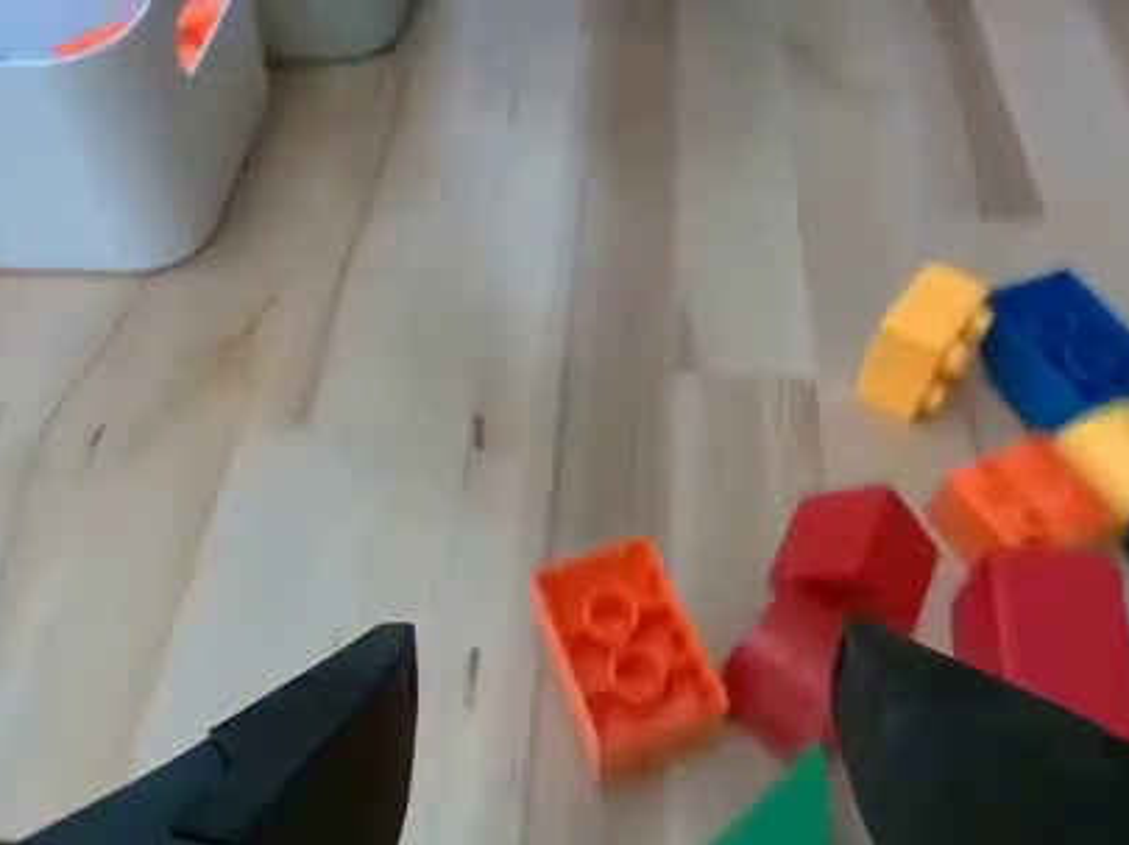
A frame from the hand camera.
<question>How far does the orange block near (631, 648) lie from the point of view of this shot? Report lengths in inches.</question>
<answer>Roughly 8.2 inches.</answer>
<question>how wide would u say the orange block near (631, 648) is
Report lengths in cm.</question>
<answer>About 3.3 centimeters across.</answer>
